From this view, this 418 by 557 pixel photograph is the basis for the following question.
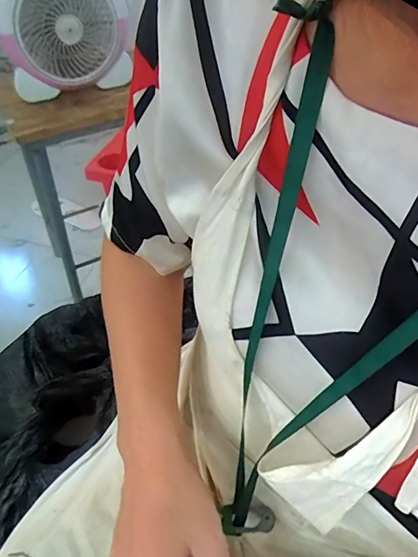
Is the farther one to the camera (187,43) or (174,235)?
(174,235)

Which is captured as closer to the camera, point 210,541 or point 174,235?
point 210,541

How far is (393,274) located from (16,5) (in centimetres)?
89.4

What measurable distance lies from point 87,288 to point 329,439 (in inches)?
41.72

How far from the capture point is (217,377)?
1.129 ft

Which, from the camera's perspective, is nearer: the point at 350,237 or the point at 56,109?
the point at 350,237

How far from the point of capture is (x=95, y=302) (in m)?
0.93

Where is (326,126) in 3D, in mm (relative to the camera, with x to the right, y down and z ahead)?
(52, -68, 205)

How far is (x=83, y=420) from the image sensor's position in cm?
80.2

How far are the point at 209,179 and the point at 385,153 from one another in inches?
4.01

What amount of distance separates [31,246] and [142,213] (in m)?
1.12

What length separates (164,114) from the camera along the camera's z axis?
10.45 inches

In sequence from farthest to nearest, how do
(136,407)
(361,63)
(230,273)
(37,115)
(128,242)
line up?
(37,115)
(128,242)
(136,407)
(230,273)
(361,63)

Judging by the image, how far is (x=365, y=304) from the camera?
0.24m

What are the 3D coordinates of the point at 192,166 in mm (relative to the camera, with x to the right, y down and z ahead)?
(-10, -66, 268)

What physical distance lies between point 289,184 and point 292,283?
5.8 cm

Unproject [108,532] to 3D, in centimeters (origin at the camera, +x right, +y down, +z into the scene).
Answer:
(-8.5, 21.6, 39.5)

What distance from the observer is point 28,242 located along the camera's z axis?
4.531 ft

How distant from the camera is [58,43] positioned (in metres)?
0.83

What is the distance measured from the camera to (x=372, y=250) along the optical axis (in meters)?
0.22

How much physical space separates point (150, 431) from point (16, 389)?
582mm

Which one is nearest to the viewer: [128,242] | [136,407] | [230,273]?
[230,273]

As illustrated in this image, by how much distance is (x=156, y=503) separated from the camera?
1.018 feet
